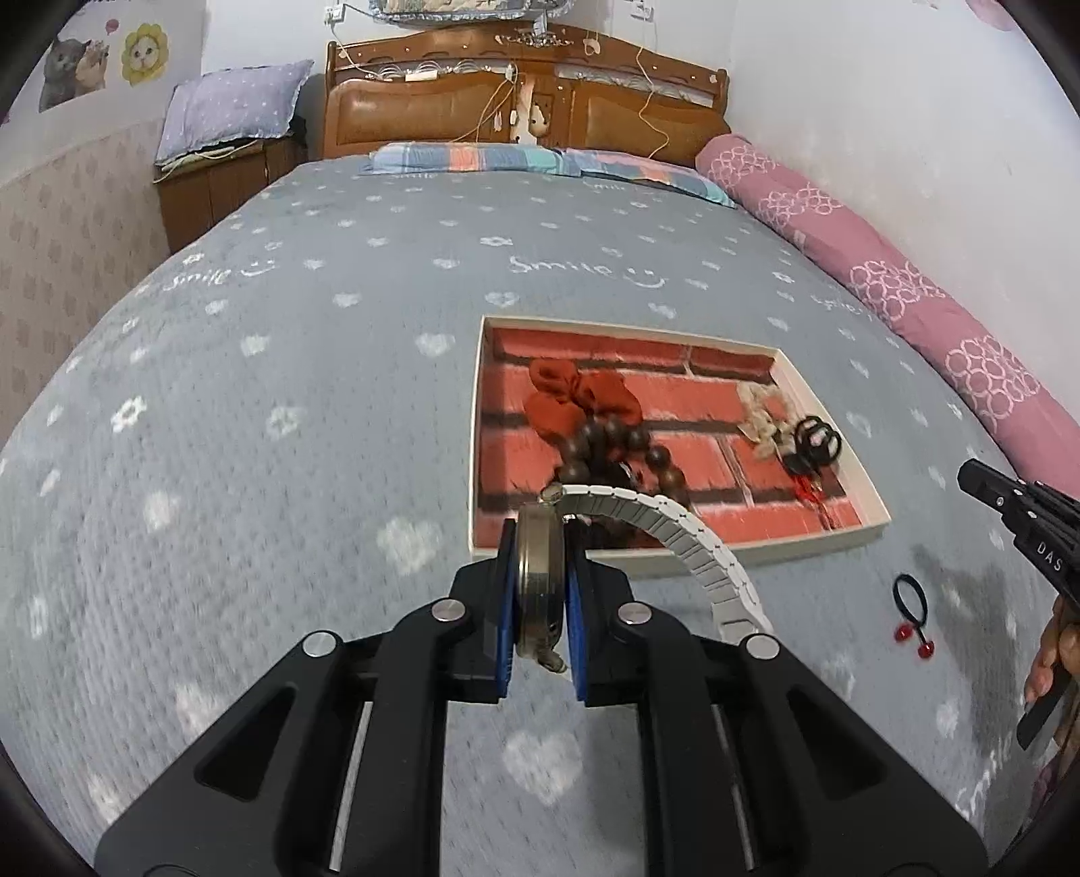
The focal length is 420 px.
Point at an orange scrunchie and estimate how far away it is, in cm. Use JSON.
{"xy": [568, 394], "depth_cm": 30.7}
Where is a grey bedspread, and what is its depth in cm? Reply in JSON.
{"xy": [241, 470], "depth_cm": 25.1}
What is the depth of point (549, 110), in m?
1.33
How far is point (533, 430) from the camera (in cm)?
31.7
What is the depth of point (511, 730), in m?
0.17
